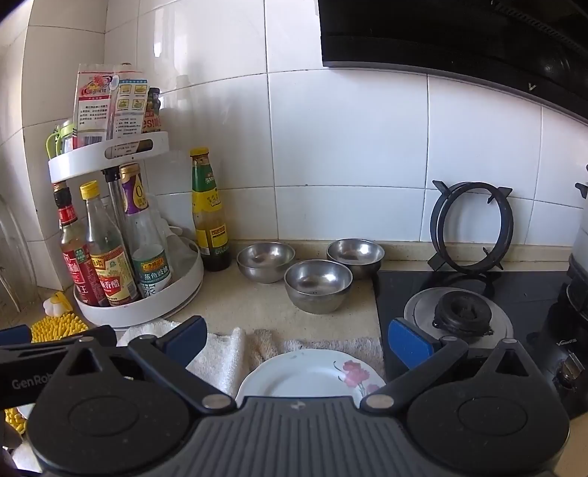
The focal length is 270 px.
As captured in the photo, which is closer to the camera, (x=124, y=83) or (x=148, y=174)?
(x=124, y=83)

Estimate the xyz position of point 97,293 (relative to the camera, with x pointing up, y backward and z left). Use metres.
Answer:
(-0.089, -0.387, 0.339)

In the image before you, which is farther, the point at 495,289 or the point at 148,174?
the point at 148,174

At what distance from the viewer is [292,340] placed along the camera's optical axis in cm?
38.3

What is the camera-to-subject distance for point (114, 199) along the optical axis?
1.439ft

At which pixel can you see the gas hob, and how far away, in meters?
(459, 313), 0.374 meters

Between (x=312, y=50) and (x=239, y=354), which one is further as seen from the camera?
(x=312, y=50)

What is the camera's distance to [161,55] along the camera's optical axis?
48.2 centimetres

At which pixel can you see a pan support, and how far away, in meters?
(470, 227), 0.549 meters

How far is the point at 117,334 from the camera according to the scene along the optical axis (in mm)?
392

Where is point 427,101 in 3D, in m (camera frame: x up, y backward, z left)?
(0.279, -0.464, -0.263)

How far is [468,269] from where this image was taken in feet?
1.642

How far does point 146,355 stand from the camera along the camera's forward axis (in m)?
0.071

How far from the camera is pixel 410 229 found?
0.577 metres

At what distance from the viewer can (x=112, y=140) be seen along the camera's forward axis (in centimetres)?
32.5

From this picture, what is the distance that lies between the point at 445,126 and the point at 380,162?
0.163 m

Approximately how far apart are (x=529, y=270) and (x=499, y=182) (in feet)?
0.767

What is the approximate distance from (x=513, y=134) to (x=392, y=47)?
342mm

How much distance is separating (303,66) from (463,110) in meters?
0.337
